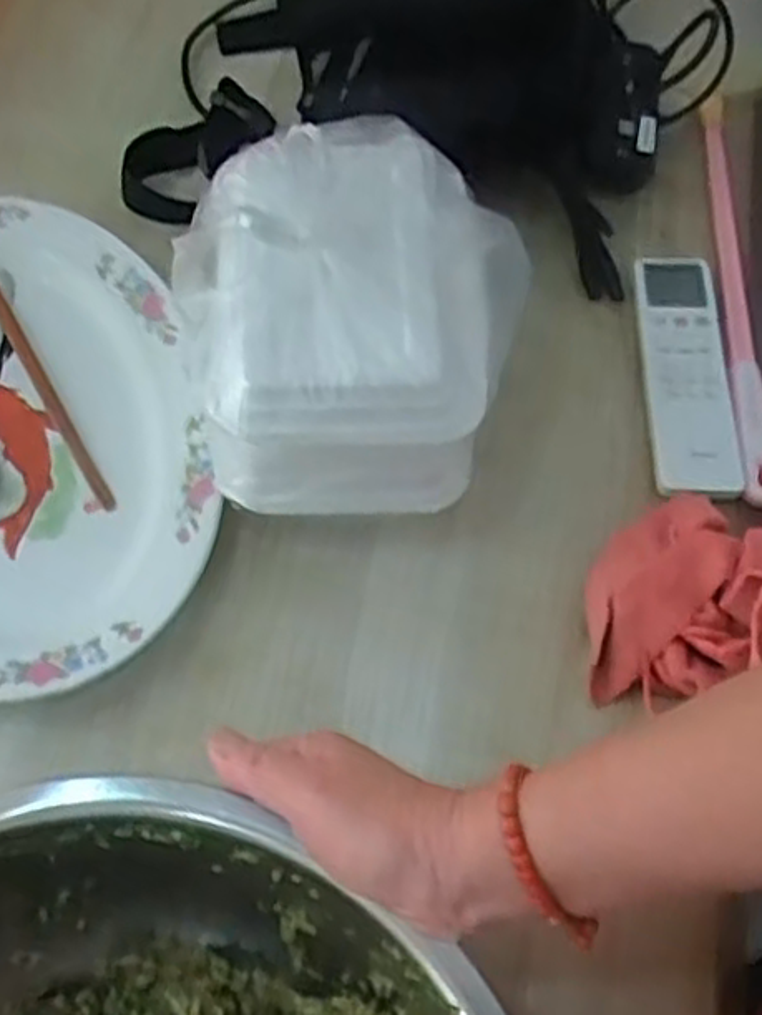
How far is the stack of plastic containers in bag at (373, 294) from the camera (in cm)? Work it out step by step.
Opposite edges: (353, 118), (350, 515)
True size ≈ 21.1 cm
Apparent size = √((353 - 350)² + (515 - 118)²) = 397 px
Focal length ≈ 1070 px
Distance from the camera = focal length · true size / apparent size = 1070 · 21.1 / 397 = 56.9 cm
